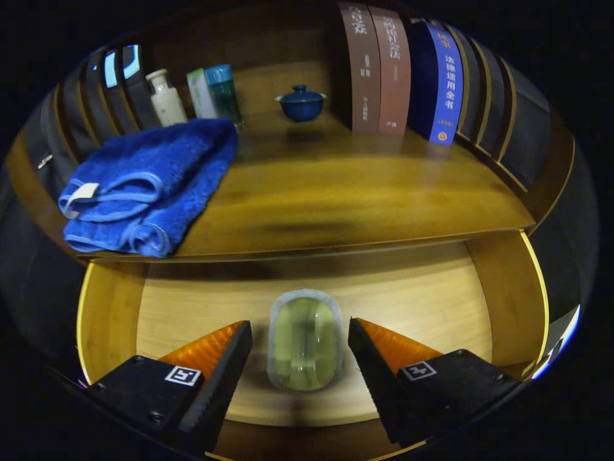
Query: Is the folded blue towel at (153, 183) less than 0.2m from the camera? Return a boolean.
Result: True
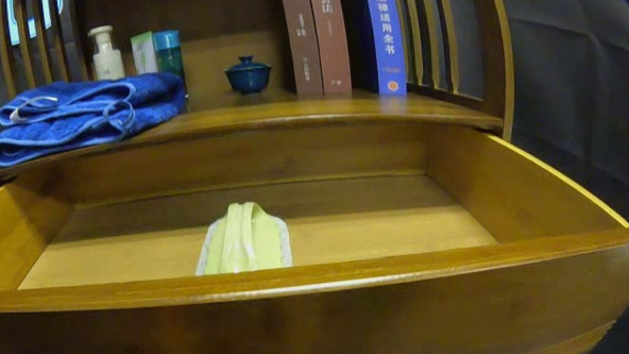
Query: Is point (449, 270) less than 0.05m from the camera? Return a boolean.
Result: False
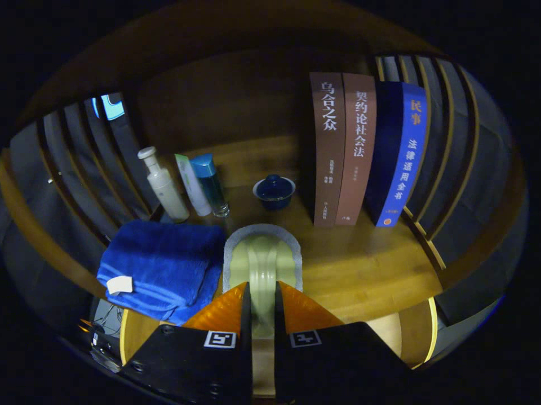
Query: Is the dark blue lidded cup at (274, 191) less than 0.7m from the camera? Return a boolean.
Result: True
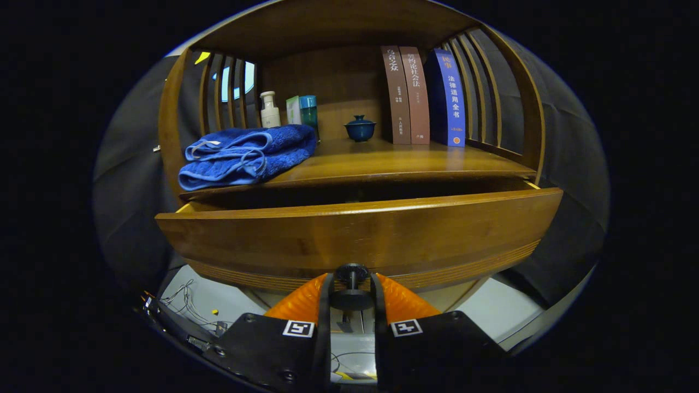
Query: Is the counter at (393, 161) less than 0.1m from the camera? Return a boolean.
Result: False
